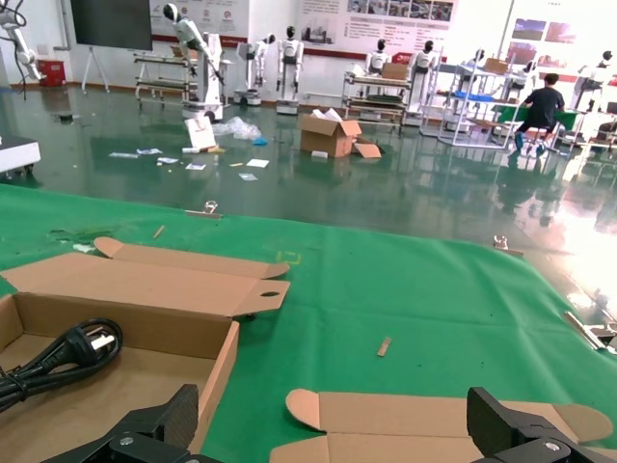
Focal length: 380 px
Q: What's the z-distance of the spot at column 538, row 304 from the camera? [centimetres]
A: Approximately 55.4 cm
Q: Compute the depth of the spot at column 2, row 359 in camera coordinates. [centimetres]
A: Approximately 37.3 cm
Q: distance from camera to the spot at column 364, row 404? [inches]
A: Approximately 14.3 in
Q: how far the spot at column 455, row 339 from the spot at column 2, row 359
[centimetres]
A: Approximately 49.9 cm
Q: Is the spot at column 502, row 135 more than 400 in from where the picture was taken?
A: Nope
